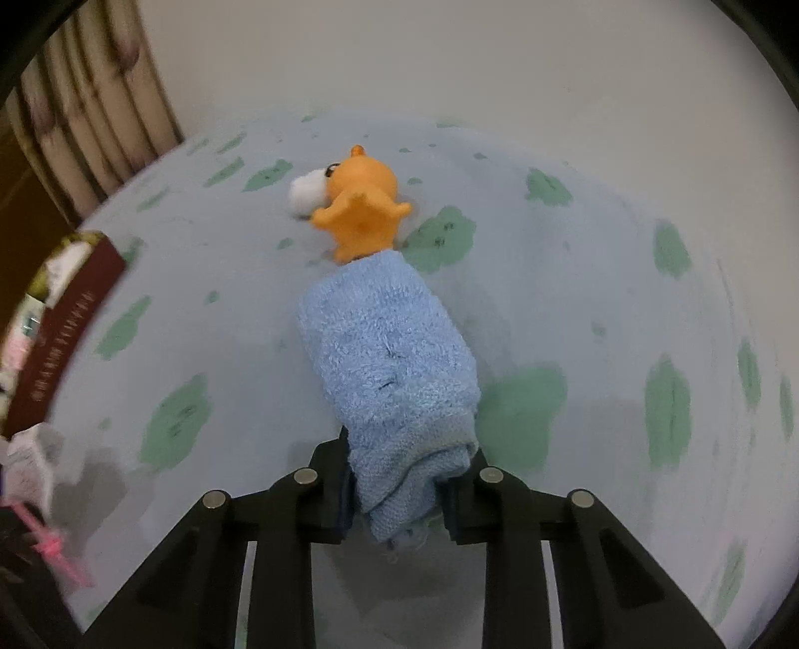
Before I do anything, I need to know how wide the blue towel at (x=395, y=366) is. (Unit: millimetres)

The blue towel at (x=395, y=366): about 51 millimetres.

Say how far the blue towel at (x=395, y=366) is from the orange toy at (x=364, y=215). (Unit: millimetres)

About 101 millimetres, straight-line.

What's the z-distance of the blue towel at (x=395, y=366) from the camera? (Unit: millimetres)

Somewhere near 102 millimetres.

